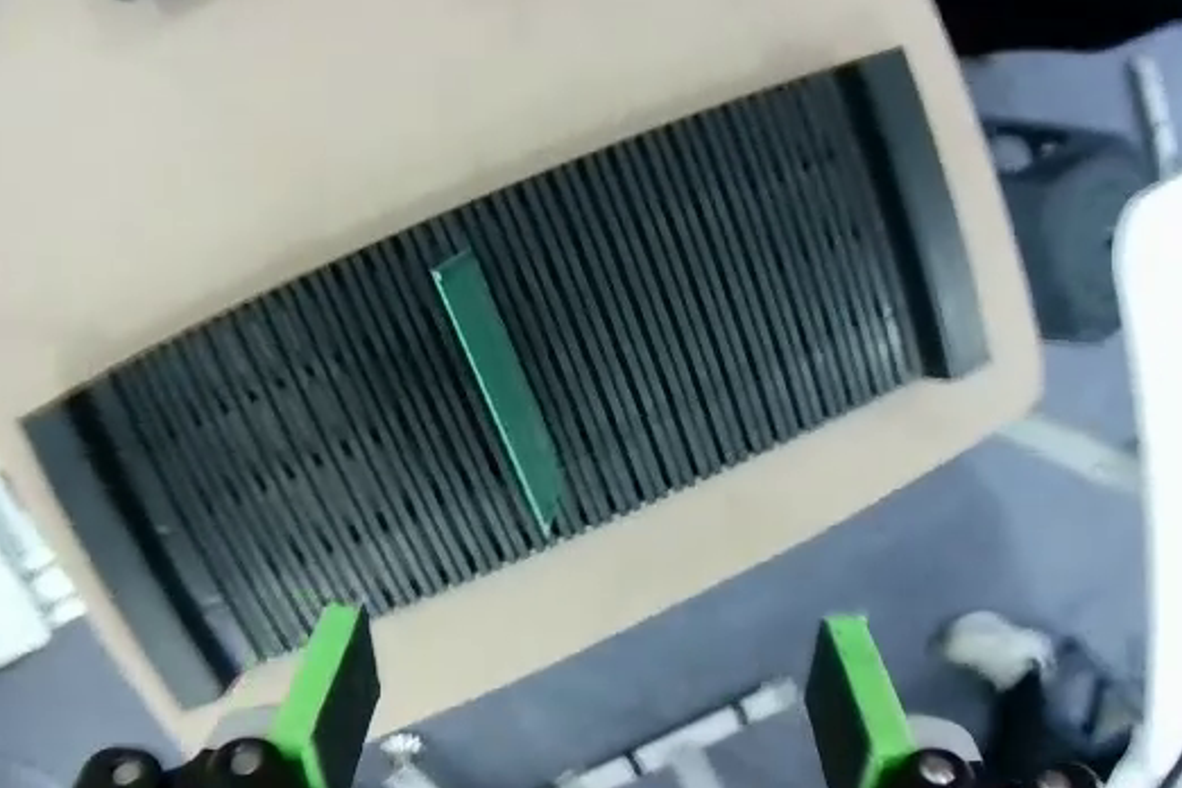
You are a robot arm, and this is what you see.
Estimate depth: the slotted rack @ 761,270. 15.8 in
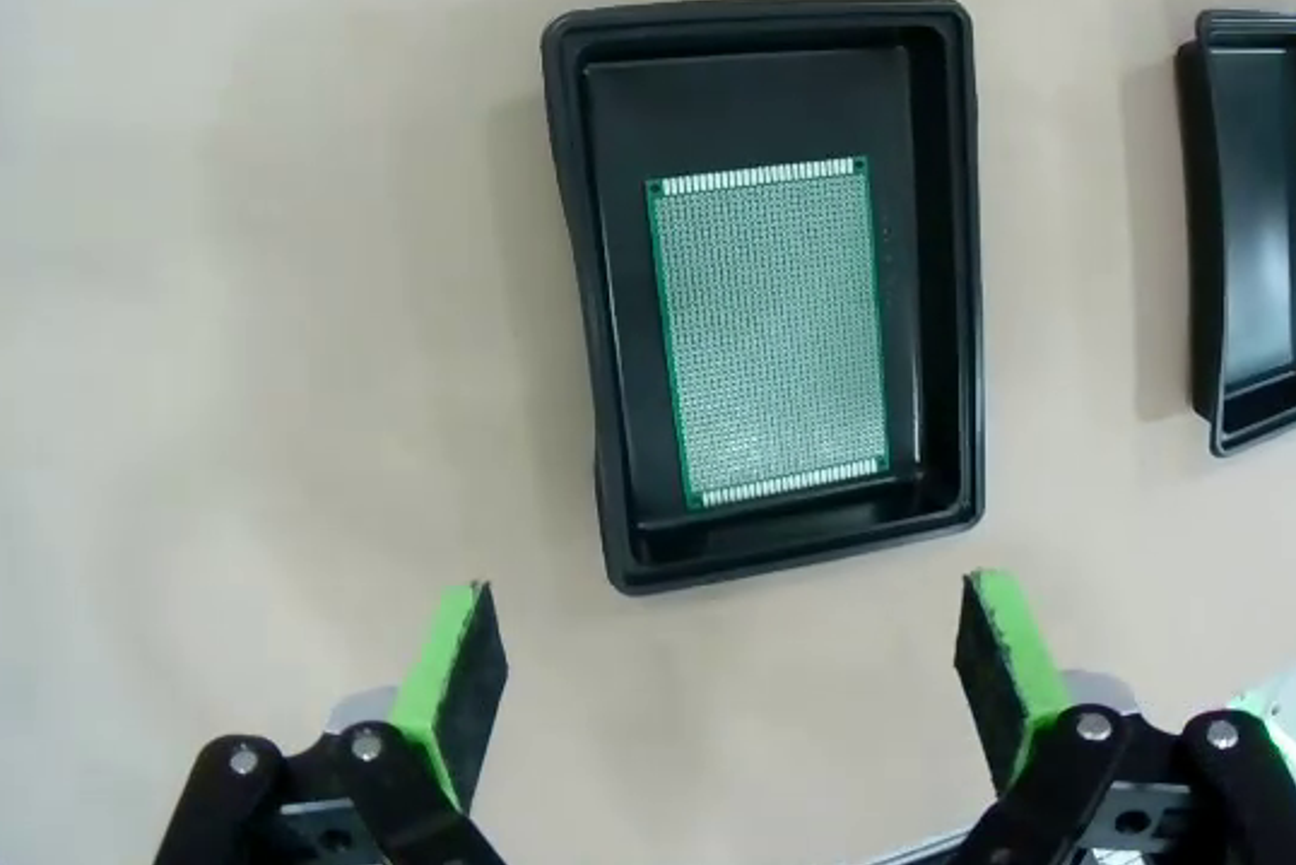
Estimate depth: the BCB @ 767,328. 12.0 in
